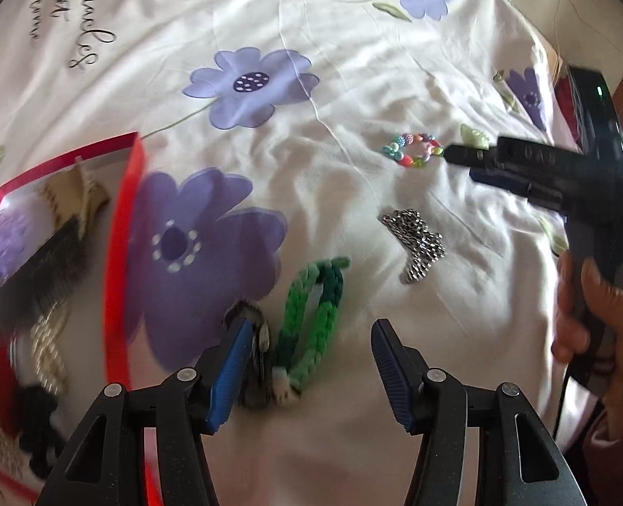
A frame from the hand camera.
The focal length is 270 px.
Q1. depth from camera for the red-edged jewelry box near (121, 249)
[mm] Leave out the unit.
A1. 141

Q2. Range to the wrinkled white bedsheet near (367, 79), in mm? Leave out the unit.
A2. 296

Q3. what depth is the dark metal trinket near (258, 378) at
[mm] Leave out the unit.
A3. 136

Q4. which is deeper pixel (235, 421) or pixel (479, 336)
A4. pixel (479, 336)

Q5. how far away is pixel (238, 374) from the camera in this shot
[mm] Leave out the unit.
A5. 92

